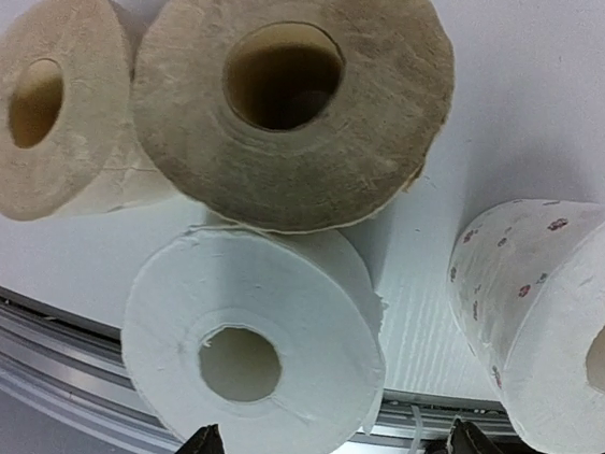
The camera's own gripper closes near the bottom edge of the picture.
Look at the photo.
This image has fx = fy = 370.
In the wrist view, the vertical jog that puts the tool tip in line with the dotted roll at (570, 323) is 1.6 cm up.
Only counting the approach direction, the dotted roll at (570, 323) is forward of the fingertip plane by 3.2 cm.
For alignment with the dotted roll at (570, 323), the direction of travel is right.
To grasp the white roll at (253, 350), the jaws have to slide left.
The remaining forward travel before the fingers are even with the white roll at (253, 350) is 5.2 cm.
